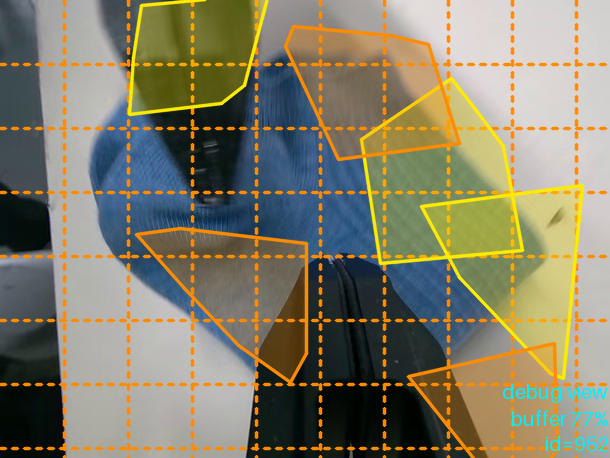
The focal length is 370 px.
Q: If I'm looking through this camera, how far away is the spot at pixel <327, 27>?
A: about 16.5 cm
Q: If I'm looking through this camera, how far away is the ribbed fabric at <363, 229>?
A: about 11.6 cm
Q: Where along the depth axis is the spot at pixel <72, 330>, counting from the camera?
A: about 12.3 cm
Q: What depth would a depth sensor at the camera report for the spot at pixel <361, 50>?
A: about 15.7 cm
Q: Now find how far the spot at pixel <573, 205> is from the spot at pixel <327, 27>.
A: about 12.1 cm
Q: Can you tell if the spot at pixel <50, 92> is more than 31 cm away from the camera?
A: no
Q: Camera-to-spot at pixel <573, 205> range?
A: about 12.1 cm
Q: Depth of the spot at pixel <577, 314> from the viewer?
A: about 10.7 cm
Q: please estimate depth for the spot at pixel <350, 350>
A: about 6.1 cm
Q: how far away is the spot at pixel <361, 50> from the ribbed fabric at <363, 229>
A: about 8.6 cm
